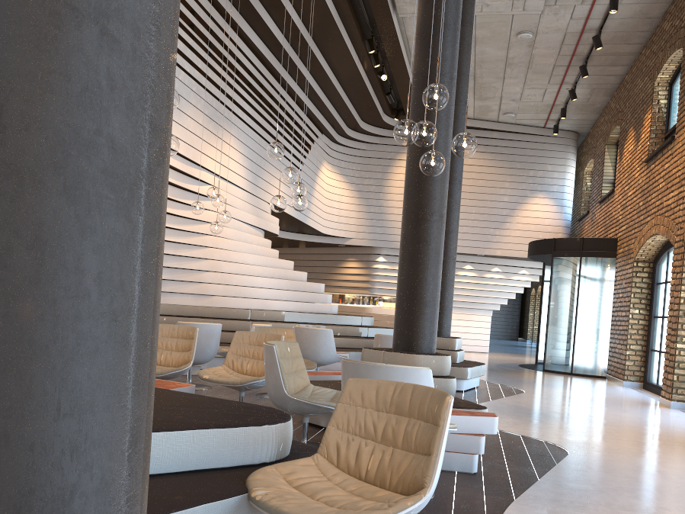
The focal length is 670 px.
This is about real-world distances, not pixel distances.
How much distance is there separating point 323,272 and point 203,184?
32.7 ft

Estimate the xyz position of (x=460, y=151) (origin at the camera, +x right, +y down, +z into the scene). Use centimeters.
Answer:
(75, -67, 441)

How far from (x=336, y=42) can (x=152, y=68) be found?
12.5m

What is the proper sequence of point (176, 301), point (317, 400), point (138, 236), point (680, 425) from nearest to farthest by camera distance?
point (138, 236) < point (317, 400) < point (680, 425) < point (176, 301)

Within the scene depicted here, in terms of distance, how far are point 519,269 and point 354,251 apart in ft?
15.6

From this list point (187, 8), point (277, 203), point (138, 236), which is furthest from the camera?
point (187, 8)

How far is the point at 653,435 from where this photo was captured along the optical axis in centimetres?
657

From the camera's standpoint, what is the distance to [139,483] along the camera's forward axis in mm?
556

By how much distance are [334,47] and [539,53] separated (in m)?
3.96

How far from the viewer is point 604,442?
19.6 feet

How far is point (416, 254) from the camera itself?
5677 millimetres

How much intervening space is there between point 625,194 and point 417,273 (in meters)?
8.99

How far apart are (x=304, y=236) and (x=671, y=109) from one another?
9.12 m

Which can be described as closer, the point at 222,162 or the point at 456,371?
the point at 456,371

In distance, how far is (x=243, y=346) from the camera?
242 inches

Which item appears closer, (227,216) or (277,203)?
(277,203)

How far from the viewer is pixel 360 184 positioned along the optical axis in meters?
18.1

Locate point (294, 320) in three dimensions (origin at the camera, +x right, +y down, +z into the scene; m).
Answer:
(-0.78, 1.04, 10.88)

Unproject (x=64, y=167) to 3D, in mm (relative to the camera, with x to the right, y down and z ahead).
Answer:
(-193, -62, 469)

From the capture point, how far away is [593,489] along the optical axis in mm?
4219

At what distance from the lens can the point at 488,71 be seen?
14500 millimetres

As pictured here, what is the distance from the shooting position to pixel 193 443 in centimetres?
248

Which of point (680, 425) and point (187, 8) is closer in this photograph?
point (680, 425)
